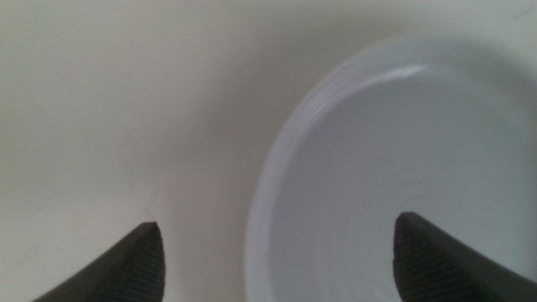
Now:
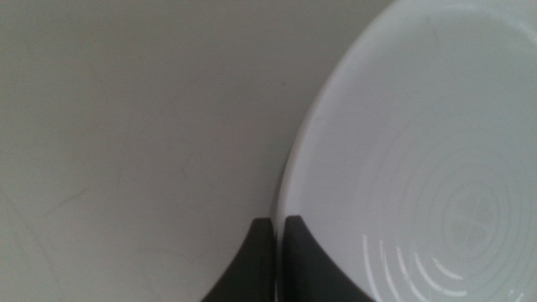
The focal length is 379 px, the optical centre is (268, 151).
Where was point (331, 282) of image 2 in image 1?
on the gripper
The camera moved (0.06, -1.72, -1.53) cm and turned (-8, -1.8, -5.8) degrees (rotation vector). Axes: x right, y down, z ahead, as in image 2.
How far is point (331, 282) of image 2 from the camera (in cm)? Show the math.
Same point in image 1: it moves with the camera, so can't triangulate
Depth ≈ 8.2 cm
